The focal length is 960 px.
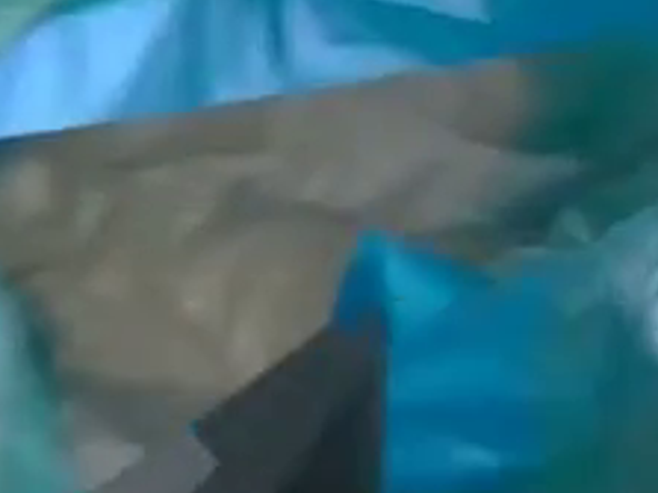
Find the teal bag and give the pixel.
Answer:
[482,376]

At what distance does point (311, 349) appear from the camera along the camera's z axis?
0.10 metres

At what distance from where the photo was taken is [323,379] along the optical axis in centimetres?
8.7

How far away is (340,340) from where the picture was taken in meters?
0.10

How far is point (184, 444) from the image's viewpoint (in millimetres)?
76

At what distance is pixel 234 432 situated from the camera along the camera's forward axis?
0.08 meters
